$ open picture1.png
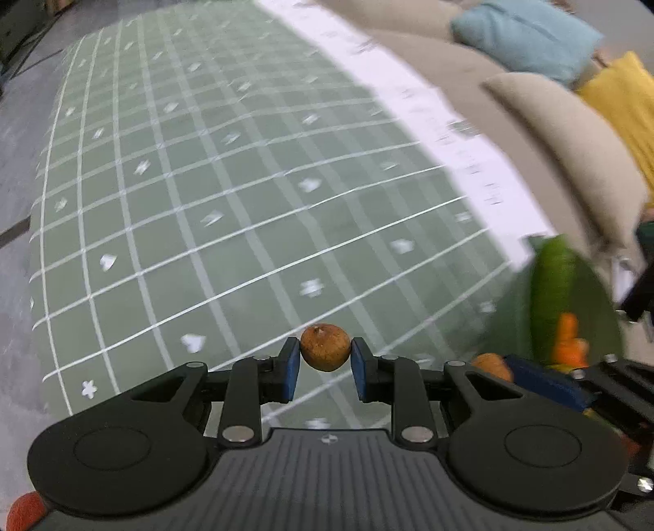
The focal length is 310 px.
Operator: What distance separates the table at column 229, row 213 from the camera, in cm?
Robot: 25.3 cm
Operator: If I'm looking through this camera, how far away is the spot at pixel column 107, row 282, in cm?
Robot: 20.1 cm
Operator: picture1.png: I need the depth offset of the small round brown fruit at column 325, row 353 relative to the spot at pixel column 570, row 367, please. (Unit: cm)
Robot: -6.9 cm
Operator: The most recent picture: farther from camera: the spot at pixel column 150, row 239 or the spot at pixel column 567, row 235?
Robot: the spot at pixel column 567, row 235
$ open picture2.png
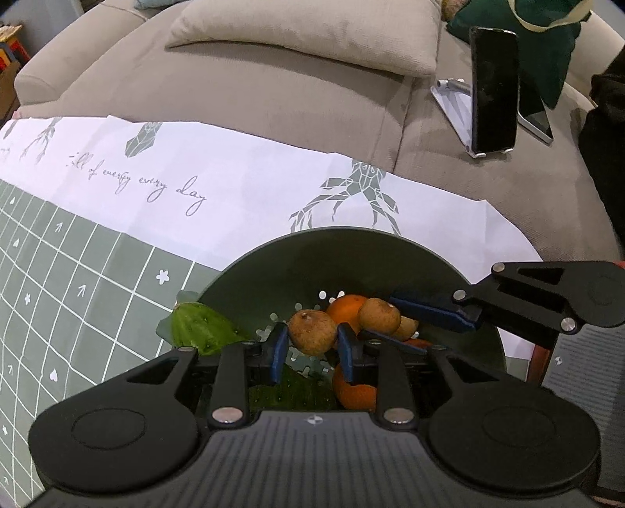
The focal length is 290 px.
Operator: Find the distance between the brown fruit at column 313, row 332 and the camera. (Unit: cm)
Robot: 14.3 cm
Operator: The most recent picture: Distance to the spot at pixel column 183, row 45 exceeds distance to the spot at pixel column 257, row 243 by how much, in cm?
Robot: 11.7 cm
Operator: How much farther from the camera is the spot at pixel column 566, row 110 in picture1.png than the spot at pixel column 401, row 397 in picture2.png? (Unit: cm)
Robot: 35.7 cm
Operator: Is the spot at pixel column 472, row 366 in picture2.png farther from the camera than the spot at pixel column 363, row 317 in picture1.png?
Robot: nope
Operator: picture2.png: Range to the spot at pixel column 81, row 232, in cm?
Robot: 25.1 cm
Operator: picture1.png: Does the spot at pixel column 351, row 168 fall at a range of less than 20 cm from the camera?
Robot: nope
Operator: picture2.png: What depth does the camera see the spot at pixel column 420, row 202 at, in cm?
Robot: 27.4 cm
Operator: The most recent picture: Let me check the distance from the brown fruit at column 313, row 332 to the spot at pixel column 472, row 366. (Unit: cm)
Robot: 8.3 cm
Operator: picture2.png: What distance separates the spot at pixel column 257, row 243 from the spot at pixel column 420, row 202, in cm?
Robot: 16.3 cm
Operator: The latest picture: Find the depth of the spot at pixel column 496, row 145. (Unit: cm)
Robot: 28.6 cm
